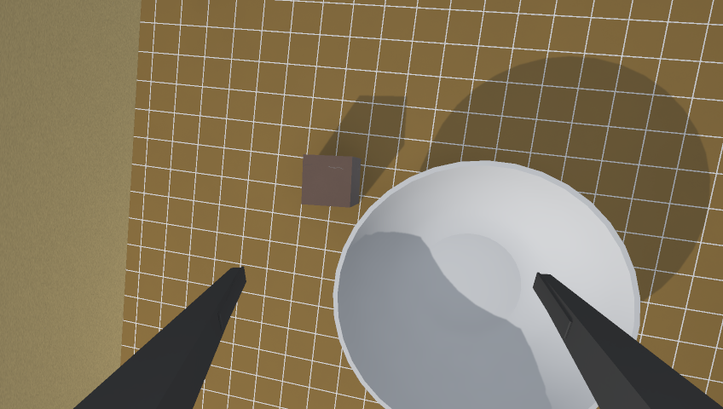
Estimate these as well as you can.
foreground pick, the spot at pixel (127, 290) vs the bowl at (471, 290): bowl at (471, 290)
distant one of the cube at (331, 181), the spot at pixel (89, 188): spot at pixel (89, 188)
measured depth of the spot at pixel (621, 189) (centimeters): 25.6
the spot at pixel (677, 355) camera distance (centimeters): 25.9
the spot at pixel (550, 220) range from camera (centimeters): 24.1
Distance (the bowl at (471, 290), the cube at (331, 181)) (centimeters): 13.2
